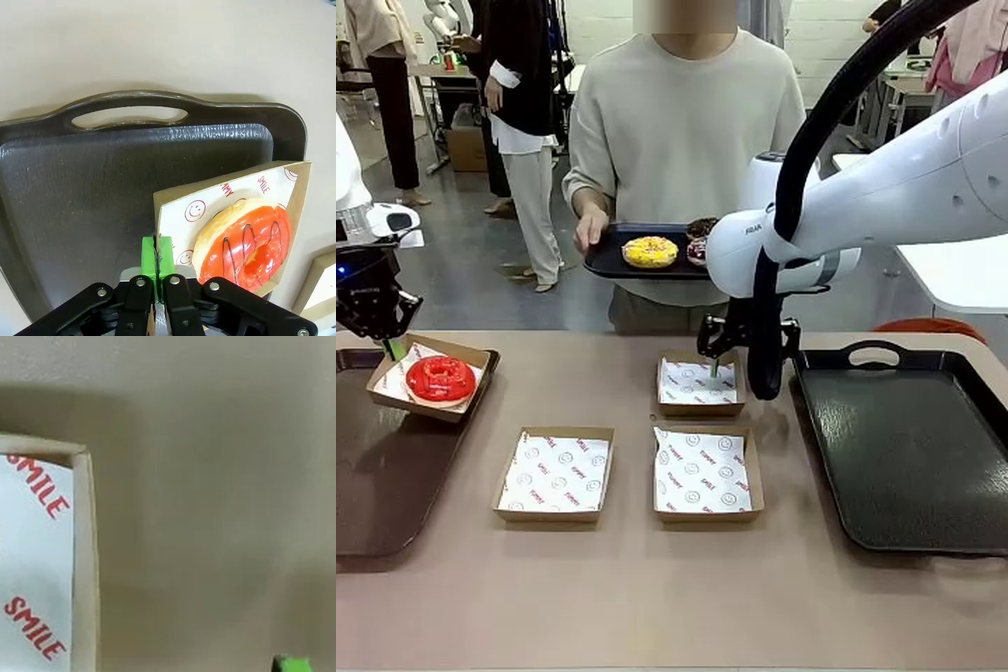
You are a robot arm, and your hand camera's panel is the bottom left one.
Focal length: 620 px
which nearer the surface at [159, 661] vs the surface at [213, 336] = surface at [213, 336]
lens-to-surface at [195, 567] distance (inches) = 6.4
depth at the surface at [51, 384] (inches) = 5.8
